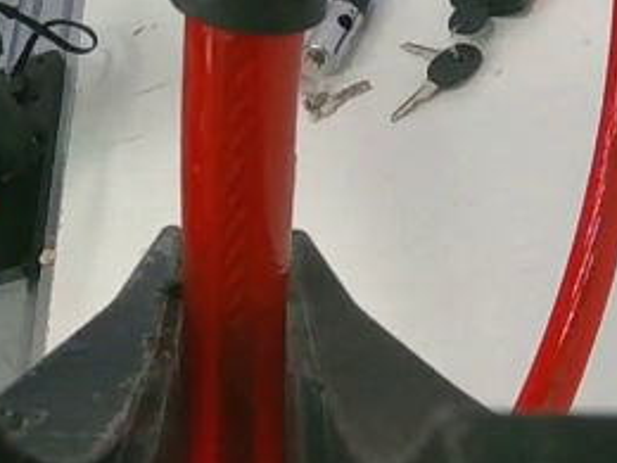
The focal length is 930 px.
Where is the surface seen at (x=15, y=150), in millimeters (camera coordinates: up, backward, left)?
(51, -573, 186)

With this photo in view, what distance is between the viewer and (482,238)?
44.8 cm

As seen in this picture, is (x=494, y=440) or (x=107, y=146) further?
(x=107, y=146)

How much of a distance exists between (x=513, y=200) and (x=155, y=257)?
350 mm

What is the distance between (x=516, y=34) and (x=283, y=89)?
449 mm

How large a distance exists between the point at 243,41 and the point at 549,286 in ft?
1.15

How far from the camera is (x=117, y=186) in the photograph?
0.56 meters

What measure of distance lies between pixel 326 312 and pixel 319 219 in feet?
1.26

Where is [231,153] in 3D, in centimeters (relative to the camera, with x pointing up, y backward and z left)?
(0.8, -9.9, 0.8)

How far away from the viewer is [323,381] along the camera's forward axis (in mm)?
87

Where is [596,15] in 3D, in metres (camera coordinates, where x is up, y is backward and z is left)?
(0.119, -0.506, -0.157)

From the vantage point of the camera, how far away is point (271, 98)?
0.10m

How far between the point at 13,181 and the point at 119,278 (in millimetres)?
124

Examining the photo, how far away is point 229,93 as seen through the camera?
0.10 meters

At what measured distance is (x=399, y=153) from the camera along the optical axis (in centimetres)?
49.6

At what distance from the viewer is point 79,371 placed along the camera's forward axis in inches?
3.43

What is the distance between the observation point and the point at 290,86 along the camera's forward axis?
0.10 meters

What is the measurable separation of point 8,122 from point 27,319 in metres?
0.13

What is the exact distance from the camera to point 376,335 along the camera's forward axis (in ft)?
0.33
